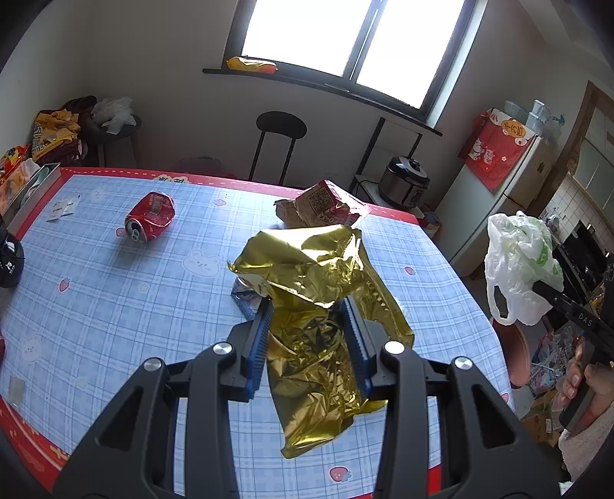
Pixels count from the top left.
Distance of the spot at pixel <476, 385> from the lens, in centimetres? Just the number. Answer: 4.9
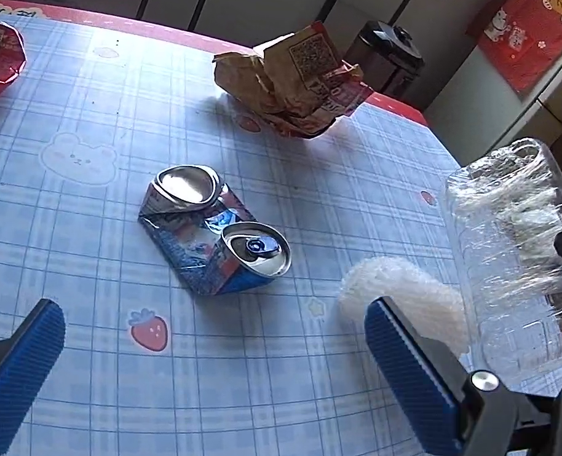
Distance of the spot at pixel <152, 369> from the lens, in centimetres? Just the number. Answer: 21.3
